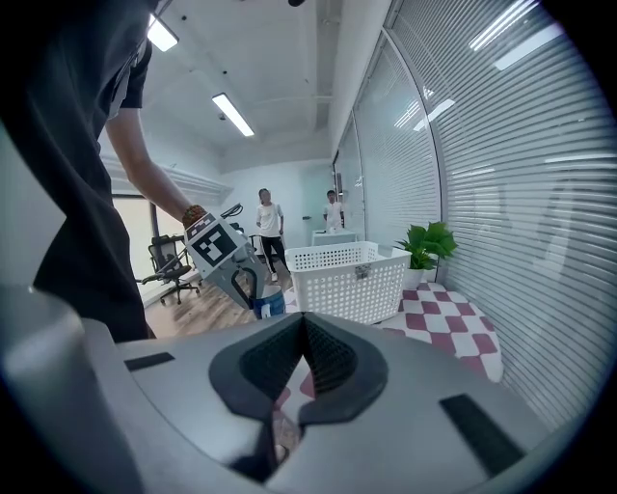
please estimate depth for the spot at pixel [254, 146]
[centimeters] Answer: 345.0
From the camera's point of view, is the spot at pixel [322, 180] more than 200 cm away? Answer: Yes
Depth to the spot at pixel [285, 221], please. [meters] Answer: 3.740
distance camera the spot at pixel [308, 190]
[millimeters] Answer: 3593
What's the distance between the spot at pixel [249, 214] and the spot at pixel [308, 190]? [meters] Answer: 1.708
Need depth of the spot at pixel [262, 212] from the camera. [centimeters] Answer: 245.8
